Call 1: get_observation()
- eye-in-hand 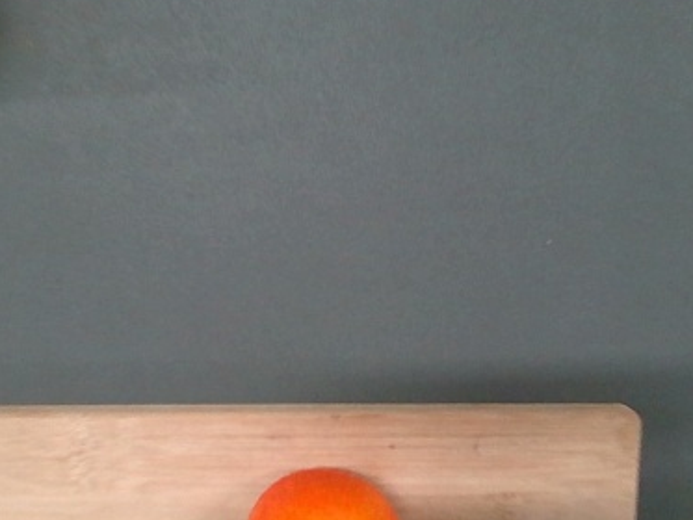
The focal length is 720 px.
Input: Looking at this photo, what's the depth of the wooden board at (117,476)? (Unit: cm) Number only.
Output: 30.4
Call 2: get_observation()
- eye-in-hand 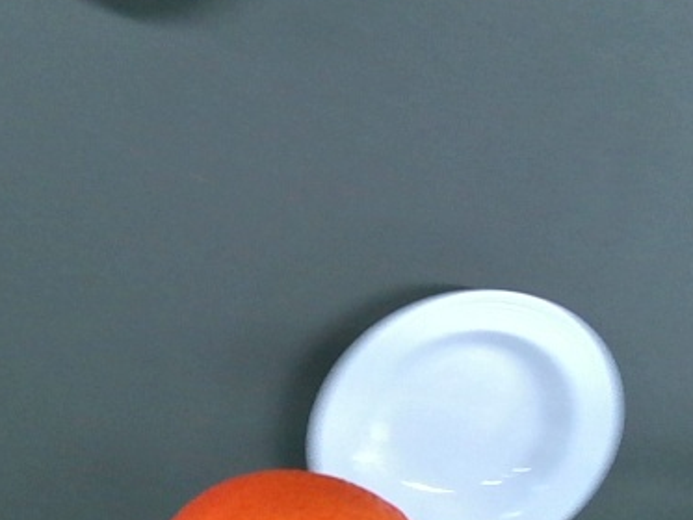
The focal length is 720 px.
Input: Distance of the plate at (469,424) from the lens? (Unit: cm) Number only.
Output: 51.9
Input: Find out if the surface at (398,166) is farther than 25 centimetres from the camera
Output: Yep.
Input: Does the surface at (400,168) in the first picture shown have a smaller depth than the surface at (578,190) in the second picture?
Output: Yep.
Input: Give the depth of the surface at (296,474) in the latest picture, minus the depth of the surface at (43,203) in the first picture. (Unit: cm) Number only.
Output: -16.7
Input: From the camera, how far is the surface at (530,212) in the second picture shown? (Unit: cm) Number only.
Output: 49.4
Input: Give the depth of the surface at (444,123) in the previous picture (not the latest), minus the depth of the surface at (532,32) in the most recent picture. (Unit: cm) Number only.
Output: -15.7
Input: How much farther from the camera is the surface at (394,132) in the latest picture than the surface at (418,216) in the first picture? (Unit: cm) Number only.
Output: 15.6
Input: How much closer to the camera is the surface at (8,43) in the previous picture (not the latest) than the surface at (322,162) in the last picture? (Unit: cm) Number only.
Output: 15.4
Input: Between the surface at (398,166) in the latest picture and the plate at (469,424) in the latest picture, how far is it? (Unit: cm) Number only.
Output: 19.4
